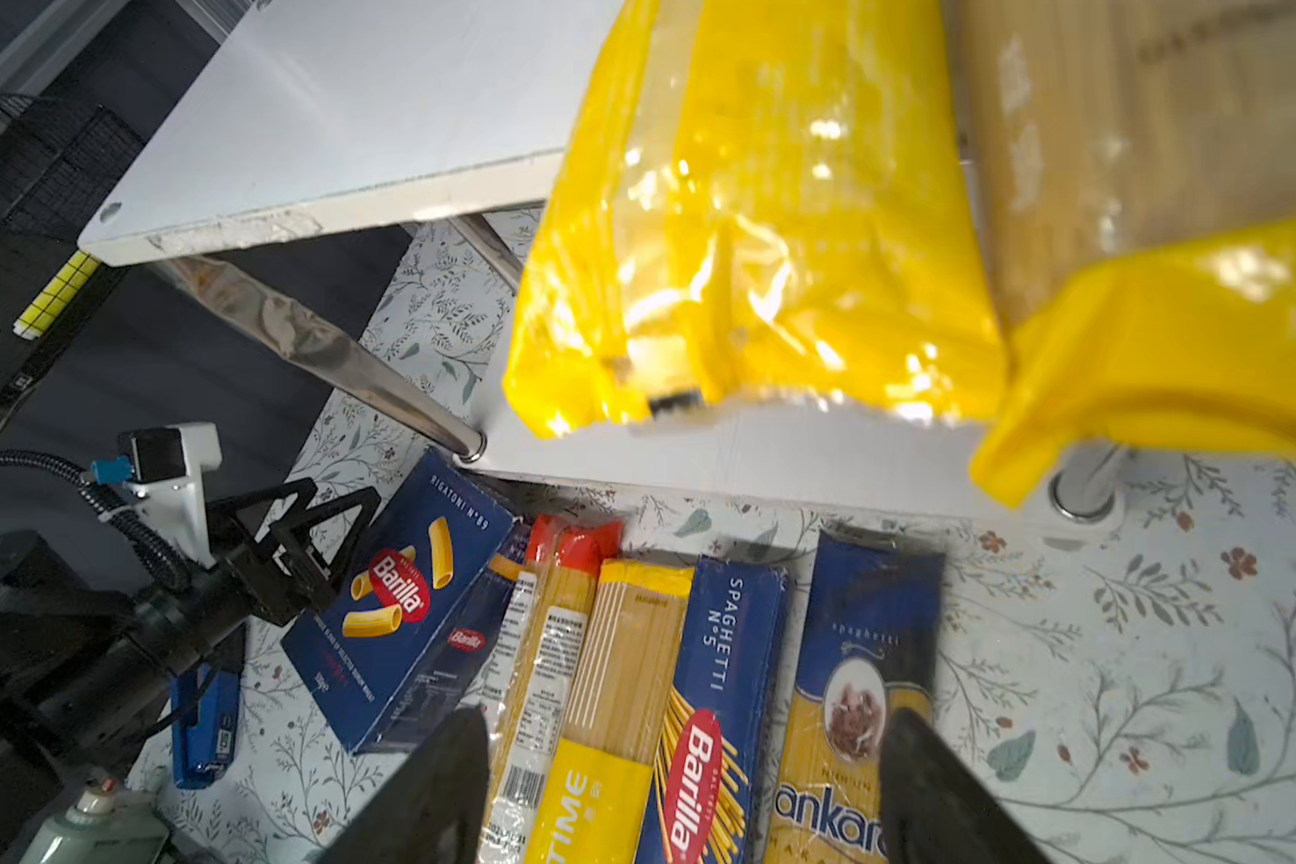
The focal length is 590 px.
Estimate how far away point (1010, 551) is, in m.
0.391
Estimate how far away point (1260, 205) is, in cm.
6.2
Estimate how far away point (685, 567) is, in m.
0.474
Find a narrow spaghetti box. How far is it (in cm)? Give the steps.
Location: (693, 847)
Opposite edges: (658, 747), (758, 768)
Size in the image = sqrt((758 - 658)^2 + (768 - 747)^2) = 102 px
Physical size: about 6.4 cm
Distance = focal length * physical size / size in the image = 590 * 6.4 / 102 = 37.0 cm
